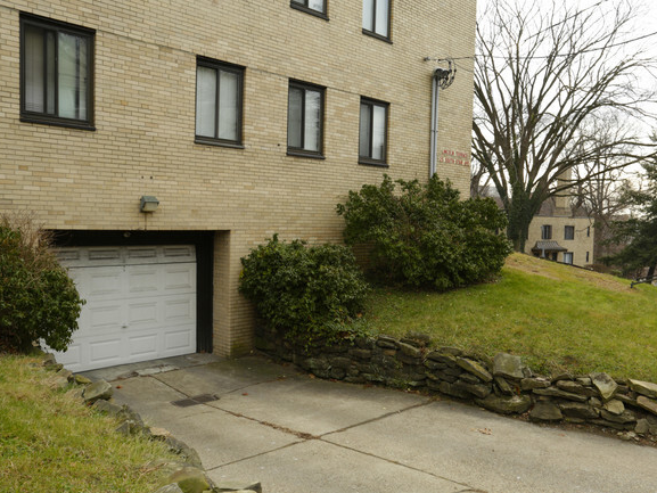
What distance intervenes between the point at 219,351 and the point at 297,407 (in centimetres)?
365

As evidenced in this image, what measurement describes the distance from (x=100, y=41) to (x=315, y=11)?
5.07 meters

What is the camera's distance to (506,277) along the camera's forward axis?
13.2 meters

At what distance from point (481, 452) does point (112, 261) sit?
24.4ft

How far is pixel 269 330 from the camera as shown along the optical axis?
11612mm

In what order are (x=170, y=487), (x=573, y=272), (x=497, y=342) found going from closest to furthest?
(x=170, y=487) → (x=497, y=342) → (x=573, y=272)

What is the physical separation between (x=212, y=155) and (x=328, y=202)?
3.19 m

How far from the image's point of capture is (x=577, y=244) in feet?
168

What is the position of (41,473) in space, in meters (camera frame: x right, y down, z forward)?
(-2.00, 1.58, 3.94)

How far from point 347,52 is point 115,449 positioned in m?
10.9

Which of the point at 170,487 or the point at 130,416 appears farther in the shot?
the point at 130,416

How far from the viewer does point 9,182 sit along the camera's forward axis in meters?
8.73

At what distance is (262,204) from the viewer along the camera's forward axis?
11914 mm

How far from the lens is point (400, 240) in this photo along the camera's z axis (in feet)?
39.7

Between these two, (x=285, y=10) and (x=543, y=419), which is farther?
(x=285, y=10)

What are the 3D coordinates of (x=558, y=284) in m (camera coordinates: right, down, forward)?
(5.40, 0.88, 12.93)

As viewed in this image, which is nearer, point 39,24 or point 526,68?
point 39,24

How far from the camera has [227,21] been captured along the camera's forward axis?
11.1 metres

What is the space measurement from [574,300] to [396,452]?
6.59 metres

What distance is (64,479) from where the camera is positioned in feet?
12.9

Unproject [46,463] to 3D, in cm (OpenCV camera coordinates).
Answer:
(-204, 158, 410)

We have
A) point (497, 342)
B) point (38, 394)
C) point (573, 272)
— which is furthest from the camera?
point (573, 272)

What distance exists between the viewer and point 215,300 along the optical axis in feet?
39.1
